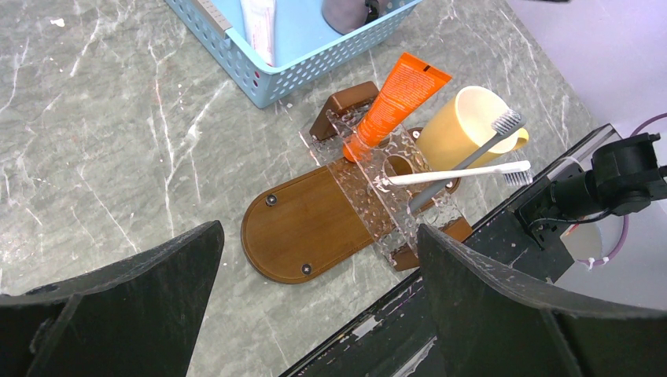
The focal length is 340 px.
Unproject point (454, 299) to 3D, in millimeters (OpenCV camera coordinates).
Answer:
(38, 34, 105)

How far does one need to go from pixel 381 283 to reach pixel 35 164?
0.362 metres

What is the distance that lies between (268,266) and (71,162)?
0.212 meters

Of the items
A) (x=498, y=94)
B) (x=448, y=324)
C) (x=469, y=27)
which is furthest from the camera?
(x=469, y=27)

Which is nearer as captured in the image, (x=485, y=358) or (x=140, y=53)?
(x=485, y=358)

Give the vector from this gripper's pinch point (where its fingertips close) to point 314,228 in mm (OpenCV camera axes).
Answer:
(-13, 22, 204)

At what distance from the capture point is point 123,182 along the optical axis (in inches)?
12.93

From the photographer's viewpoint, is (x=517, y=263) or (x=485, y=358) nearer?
(x=485, y=358)

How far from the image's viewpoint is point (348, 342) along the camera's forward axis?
0.350m

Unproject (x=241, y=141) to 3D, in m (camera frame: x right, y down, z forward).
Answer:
(-0.105, -0.056, 0.388)

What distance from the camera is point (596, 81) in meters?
0.669

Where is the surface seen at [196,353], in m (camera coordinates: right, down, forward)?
(-0.122, 0.146, 0.301)

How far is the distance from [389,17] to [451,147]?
0.198 meters

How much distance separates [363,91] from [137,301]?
1.010 ft

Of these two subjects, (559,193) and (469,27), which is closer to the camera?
(559,193)

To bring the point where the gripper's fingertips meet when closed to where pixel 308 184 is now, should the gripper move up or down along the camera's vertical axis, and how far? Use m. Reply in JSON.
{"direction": "up", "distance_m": 0.025}

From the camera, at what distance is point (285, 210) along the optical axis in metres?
0.350

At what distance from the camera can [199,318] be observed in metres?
0.124

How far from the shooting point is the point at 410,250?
339 millimetres

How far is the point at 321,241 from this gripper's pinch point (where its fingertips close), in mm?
205

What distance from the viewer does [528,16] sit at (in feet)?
2.340

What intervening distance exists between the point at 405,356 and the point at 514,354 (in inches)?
13.03

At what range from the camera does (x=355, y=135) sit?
1.131 ft

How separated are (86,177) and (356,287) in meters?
0.293

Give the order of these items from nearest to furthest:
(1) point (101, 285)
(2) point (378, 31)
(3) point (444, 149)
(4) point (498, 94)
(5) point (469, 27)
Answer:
1. (1) point (101, 285)
2. (3) point (444, 149)
3. (2) point (378, 31)
4. (4) point (498, 94)
5. (5) point (469, 27)

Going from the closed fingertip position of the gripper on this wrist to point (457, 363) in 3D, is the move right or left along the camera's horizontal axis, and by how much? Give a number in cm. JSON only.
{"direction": "right", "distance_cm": 4.4}

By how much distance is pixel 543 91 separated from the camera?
0.647 metres
